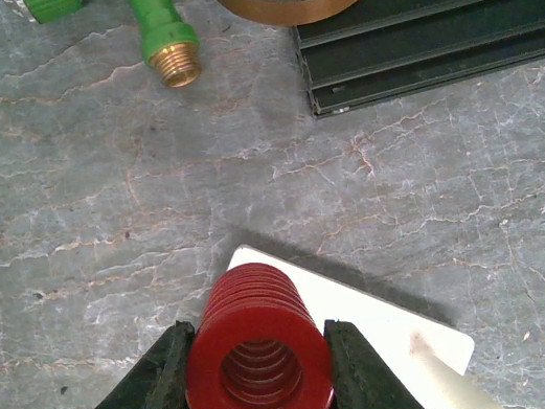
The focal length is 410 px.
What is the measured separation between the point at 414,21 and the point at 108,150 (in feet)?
0.530

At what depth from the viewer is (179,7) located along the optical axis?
21.1 cm

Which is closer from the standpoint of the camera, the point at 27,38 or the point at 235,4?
the point at 235,4

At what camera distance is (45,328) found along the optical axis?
20.3 centimetres

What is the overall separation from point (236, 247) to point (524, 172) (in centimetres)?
15.1

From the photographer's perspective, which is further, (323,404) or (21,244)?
(21,244)

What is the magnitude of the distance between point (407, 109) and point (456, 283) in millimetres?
92

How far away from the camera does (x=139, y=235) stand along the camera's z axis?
206 millimetres

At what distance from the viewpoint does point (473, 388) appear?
144mm

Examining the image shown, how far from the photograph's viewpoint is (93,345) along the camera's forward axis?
203mm

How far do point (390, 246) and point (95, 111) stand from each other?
0.542 ft

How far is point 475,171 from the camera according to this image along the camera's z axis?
0.208 m

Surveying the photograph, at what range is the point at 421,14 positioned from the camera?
0.193 metres

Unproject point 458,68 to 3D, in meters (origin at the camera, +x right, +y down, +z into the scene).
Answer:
(0.088, -0.064, 0.195)

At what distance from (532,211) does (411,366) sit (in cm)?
10.1

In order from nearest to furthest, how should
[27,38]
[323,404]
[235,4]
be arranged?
1. [323,404]
2. [235,4]
3. [27,38]

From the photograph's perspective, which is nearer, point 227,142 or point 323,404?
point 323,404

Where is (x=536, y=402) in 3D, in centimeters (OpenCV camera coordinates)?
(13.4, 10.0, 20.2)

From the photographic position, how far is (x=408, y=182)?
20.8cm

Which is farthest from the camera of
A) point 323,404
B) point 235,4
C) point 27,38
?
point 27,38

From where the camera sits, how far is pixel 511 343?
20.4cm

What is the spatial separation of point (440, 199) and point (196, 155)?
0.413ft

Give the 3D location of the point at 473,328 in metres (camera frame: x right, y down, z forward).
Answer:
(0.102, 0.063, 0.204)
